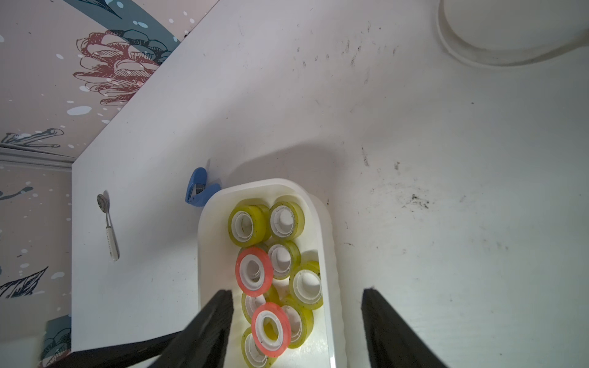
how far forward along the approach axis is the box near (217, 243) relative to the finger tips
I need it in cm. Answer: 14.1 cm
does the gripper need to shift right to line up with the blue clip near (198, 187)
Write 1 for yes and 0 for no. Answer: 0
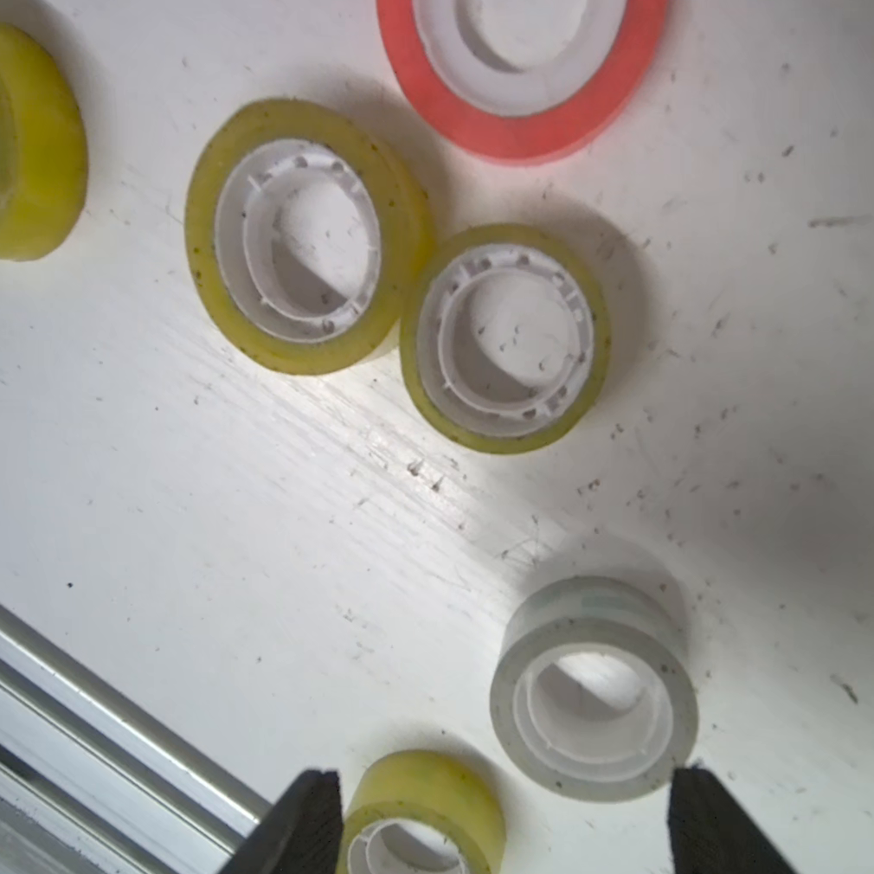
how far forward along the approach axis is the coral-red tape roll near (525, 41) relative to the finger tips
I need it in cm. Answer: 7.5 cm
